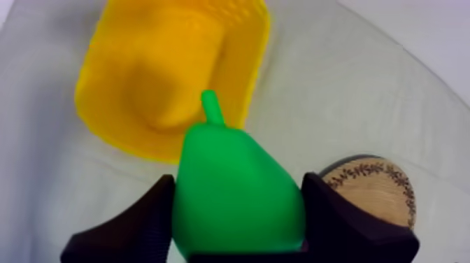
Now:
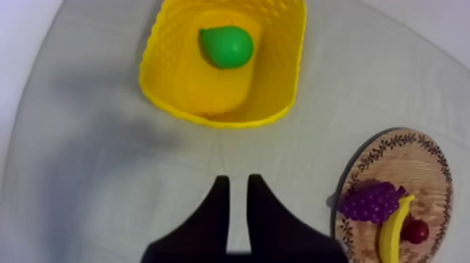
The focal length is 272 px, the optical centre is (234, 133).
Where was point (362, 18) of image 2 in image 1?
[347, 29]
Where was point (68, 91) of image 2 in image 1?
[20, 89]
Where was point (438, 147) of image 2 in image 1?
[406, 179]
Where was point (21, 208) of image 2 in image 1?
out of view
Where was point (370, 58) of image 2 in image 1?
[347, 76]
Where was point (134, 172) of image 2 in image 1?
[80, 178]
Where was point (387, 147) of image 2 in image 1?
[349, 177]
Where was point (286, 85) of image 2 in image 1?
[234, 114]
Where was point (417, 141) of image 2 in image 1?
[384, 171]
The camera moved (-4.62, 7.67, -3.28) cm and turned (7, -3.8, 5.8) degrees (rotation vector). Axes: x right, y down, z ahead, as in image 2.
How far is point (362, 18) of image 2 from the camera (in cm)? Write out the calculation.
Same point in image 1: (347, 29)
Lens distortion: too large to triangulate
Estimated depth ≈ 45.8 cm
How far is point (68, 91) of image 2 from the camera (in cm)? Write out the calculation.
Same point in image 1: (20, 89)
Lens distortion: too large to triangulate
Estimated depth ≈ 39.7 cm
